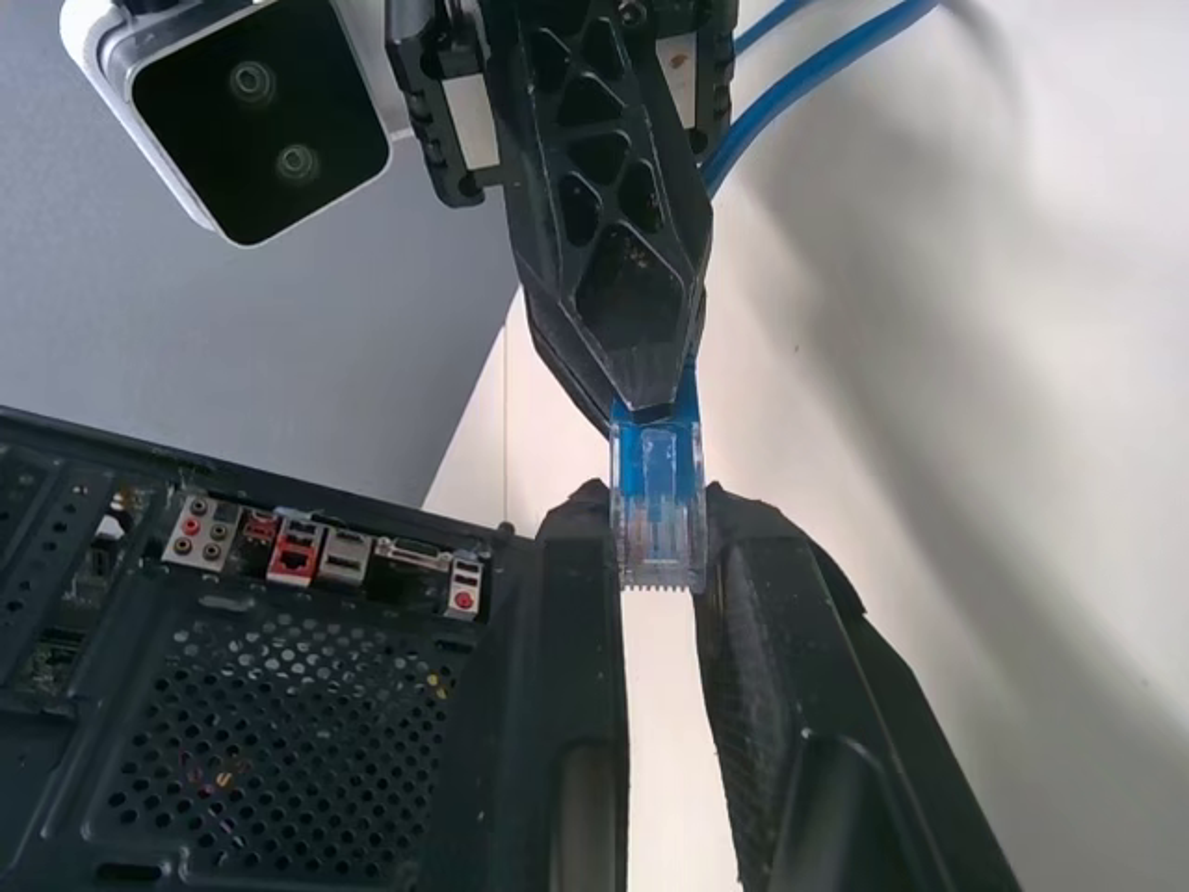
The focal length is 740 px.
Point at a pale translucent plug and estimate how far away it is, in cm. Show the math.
Location: (660, 498)
Edge pixels: (612, 480), (703, 476)
Apparent span = √((703 − 612)² + (480 − 476)²) = 91 px
Actual span ≈ 1.1 cm
Depth = focal length × actual span / apparent span = 740 × 1.1 / 91 = 8.9 cm
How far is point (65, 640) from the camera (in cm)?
25.4
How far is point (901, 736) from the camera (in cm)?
6.1
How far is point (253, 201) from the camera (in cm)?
14.3
